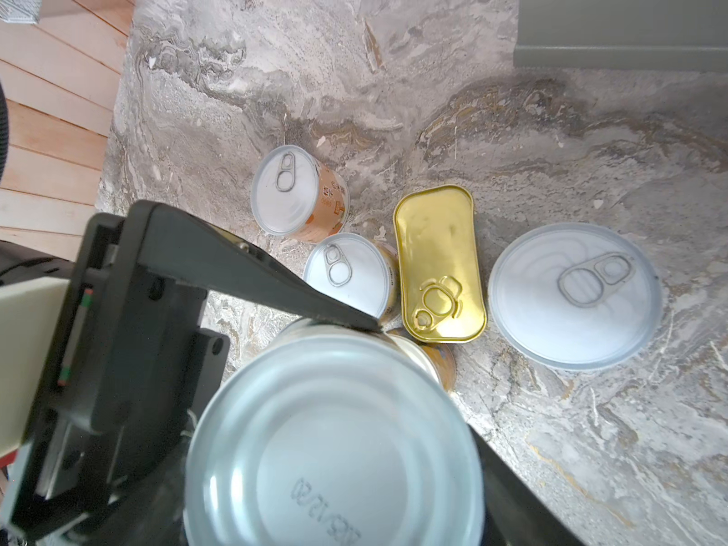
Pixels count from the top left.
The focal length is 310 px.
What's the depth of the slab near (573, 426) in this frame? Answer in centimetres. Roughly 23.0 centimetres from the viewpoint.
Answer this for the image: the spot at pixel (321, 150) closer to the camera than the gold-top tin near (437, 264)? no
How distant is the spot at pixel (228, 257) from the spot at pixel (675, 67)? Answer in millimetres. My estimate is 287 millimetres.
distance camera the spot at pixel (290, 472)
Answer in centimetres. Roughly 7.5 centimetres.
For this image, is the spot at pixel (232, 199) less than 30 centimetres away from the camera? no
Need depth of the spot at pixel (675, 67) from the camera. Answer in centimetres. Roughly 21.3 centimetres from the viewpoint.
